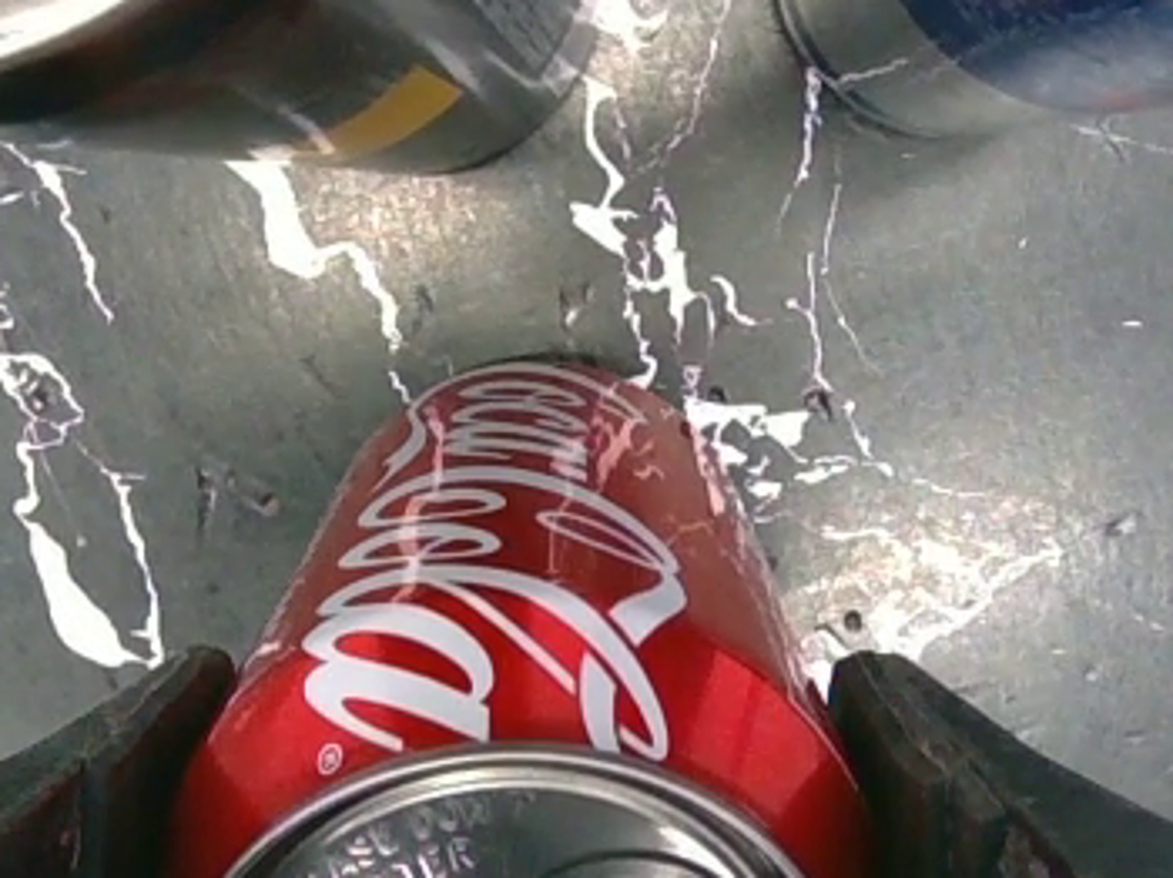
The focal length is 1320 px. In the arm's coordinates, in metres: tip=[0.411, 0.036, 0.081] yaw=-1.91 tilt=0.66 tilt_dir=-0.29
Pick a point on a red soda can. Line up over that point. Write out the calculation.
Red soda can: at (521, 819)
Spot straight below the gripper: (544, 676)
Offset right in the image ≈ 0.002 m
Offset up in the image ≈ 0.007 m (measured parallel to the ground, though from here the point appears below the landing spot)
Image right, in the arm's axes = (cos(yaw), sin(yaw)) = (cos(-1.91), sin(-1.91)) = (-0.333, -0.943)
Image up, in the arm's axes = (-sin(yaw), cos(yaw)) = (0.943, -0.333)
Move = offset right × image right + offset up × image up = 0.002 × (-0.333, -0.943) + 0.007 × (0.943, -0.333) = (0.006, -0.004) m
Target = tip + move = (0.411, 0.036) + (0.006, -0.004) = (0.417, 0.032) m
Distance to move = √(0.006² + (-0.004)²) = 0.007 m
Lined up already (within 0.02 m)? 0.007 < 0.02, so yes
